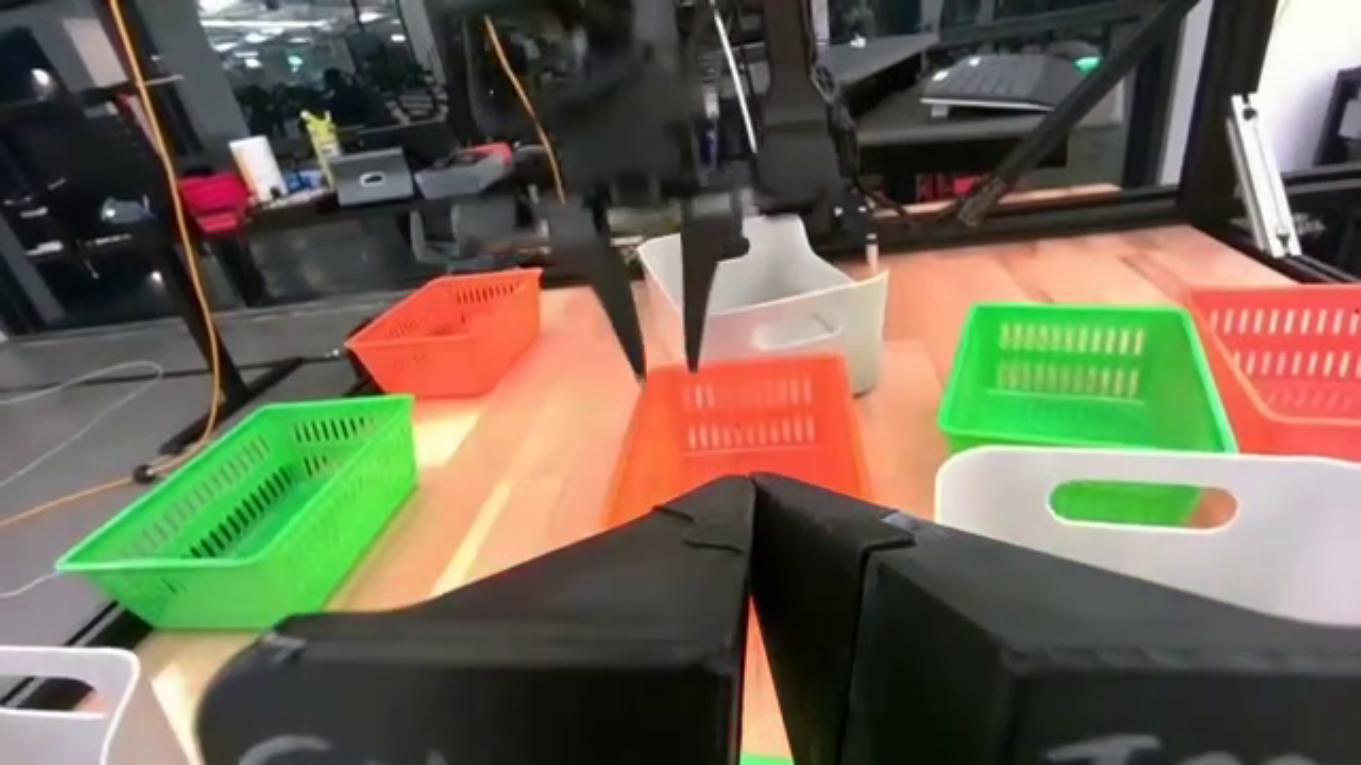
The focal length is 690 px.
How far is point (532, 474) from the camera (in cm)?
44.5
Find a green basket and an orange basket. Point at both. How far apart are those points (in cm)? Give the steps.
Green basket: at (181, 574), depth ≈ 32.5 cm
Orange basket: at (437, 349), depth ≈ 53.9 cm
Offset across the image ≈ 12.8 cm
Depth offset = 53.9 − 32.5 = 21.4 cm
Total distance = √(offset across the image² + depth offset²) = √(12.8² + 21.4²) = 24.9 cm
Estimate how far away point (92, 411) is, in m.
2.736
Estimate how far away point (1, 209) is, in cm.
206.4
